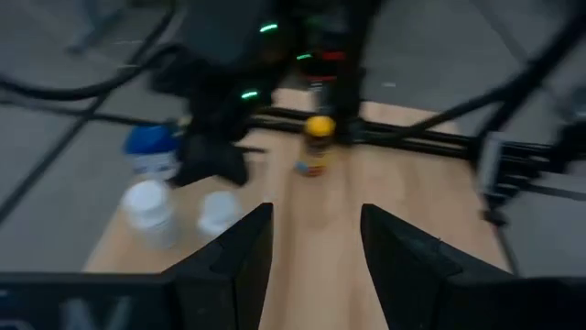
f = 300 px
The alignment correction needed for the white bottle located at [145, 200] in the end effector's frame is 7.1 in to the left and 3.7 in down.
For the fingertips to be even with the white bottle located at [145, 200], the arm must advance 8.1 in.
